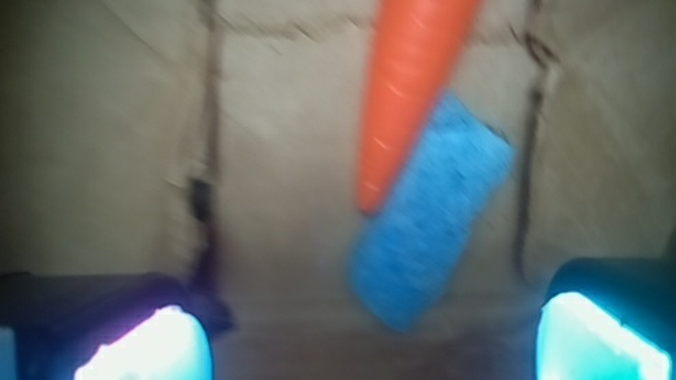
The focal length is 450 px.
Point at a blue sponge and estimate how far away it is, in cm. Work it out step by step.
Position in the image: (409, 248)
Endpoints: (373, 312), (484, 125)
Span in the image = √((484 - 373)² + (312 - 125)²) = 217 px
Actual span ≈ 6.4 cm
Distance from the camera = focal length · actual span / span in the image = 450 · 6.4 / 217 = 13.3 cm
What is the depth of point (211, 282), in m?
0.15
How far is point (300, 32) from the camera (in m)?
0.14
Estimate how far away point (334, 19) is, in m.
0.14
